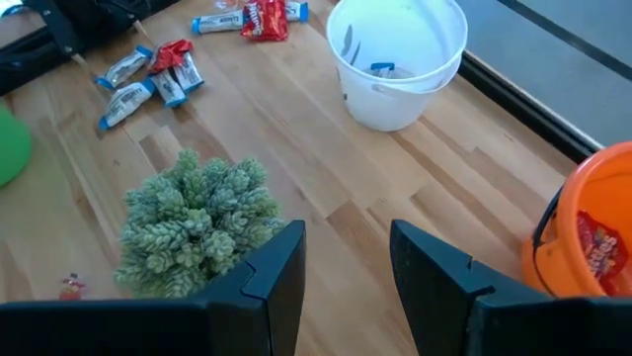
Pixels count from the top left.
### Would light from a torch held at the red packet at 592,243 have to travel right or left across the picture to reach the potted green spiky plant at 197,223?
Left

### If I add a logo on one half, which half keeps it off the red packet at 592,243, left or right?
Left

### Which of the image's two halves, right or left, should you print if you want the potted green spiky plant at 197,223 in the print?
Left

